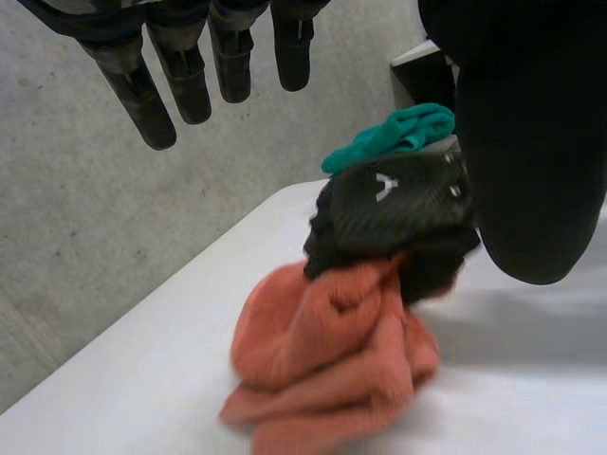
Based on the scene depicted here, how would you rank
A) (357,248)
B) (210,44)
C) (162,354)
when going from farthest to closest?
(210,44) > (162,354) > (357,248)

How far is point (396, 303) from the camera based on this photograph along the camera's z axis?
0.832 feet

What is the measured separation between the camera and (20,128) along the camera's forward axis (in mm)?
564

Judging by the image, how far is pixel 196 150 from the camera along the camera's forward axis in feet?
2.684

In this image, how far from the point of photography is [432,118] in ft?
2.026

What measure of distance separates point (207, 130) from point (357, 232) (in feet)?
2.252

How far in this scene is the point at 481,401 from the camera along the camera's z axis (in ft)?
0.892

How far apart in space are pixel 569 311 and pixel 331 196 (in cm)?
22.8

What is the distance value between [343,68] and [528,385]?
1.275 metres

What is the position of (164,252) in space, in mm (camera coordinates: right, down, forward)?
(-280, 44, 744)

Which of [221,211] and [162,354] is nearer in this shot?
[162,354]

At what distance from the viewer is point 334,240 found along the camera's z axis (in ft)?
0.849

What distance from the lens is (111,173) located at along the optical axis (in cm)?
66.9

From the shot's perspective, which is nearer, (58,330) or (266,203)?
(58,330)

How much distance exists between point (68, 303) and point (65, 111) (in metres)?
0.319

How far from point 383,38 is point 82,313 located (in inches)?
61.86

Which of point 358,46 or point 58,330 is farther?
point 358,46

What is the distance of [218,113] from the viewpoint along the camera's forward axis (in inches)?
34.32

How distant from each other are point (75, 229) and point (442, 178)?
0.601m

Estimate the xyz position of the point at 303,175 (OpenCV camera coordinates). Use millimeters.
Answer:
(-1, -164, 1117)

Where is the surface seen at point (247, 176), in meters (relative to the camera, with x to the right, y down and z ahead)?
(-0.144, -0.135, 0.933)

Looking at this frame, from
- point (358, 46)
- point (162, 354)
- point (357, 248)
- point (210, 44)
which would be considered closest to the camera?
point (357, 248)

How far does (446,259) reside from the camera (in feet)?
0.843
